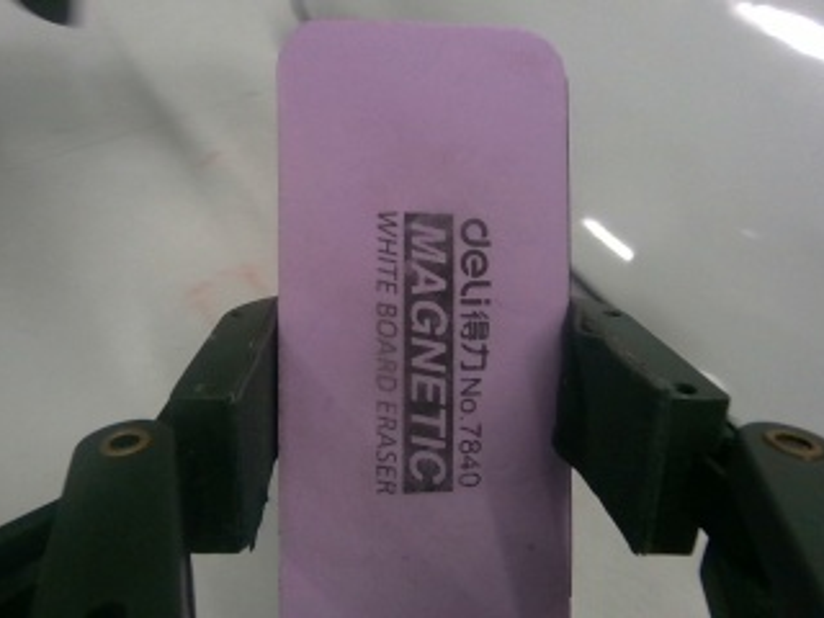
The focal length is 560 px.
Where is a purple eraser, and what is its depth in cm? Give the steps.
Location: (426, 511)
Edge pixels: (279, 319), (562, 319)
Span in pixels = 562 - 279 = 283 px
Real span ≈ 4.8 cm
Depth = focal length × real span / span in pixels = 560 × 4.8 / 283 = 9.5 cm
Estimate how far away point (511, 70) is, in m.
0.088
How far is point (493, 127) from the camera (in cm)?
8.6
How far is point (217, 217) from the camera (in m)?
0.243
